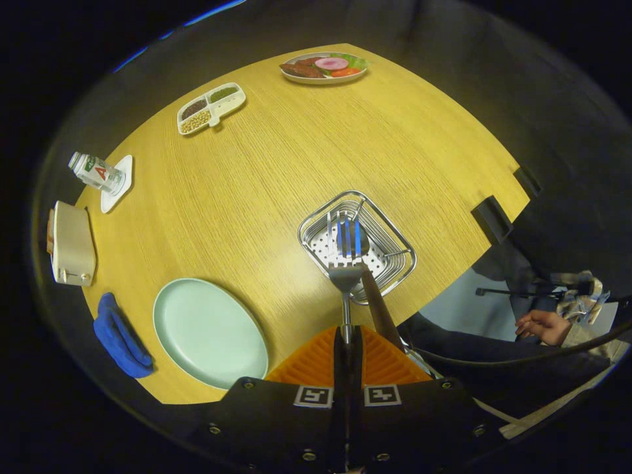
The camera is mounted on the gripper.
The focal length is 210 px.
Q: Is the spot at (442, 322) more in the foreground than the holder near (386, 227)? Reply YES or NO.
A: NO
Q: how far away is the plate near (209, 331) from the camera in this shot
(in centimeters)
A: Approximately 25.3 cm
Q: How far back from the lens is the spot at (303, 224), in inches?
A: Approximately 11.4 in
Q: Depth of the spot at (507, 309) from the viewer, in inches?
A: Approximately 37.6 in
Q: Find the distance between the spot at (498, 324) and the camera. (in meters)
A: Approximately 0.946 m
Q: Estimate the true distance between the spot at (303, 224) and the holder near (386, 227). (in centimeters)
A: Approximately 11.3 cm
